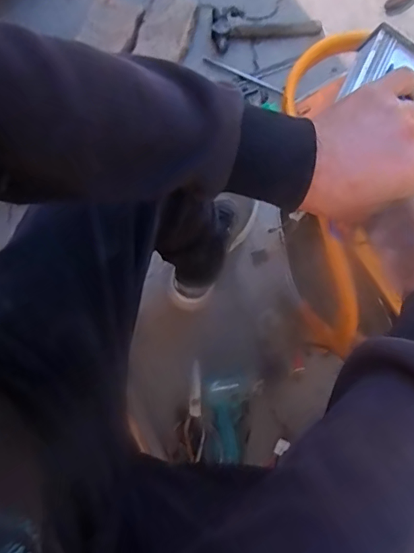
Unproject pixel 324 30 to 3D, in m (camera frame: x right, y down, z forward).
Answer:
(0.277, -0.577, 1.095)

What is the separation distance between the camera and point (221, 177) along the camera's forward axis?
0.991 ft

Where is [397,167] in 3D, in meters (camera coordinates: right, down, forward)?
(0.130, -0.074, 0.319)

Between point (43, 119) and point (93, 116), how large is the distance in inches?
1.07

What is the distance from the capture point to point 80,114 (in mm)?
278

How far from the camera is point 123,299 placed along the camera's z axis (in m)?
0.536

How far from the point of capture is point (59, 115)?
0.274m

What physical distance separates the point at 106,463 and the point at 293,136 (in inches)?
14.82

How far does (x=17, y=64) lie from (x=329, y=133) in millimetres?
196

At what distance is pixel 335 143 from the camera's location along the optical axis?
319 mm

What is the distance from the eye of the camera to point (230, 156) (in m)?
0.293

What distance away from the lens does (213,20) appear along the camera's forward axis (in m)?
1.074

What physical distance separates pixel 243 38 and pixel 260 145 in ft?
2.945

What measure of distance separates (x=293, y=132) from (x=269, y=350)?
56.4 cm

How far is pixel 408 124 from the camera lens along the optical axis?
1.035ft

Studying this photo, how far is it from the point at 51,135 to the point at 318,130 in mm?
173

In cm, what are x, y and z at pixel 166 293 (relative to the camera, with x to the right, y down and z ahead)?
(-7.9, 3.4, 95.2)

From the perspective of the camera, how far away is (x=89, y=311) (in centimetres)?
51.7

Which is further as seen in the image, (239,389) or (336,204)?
(239,389)
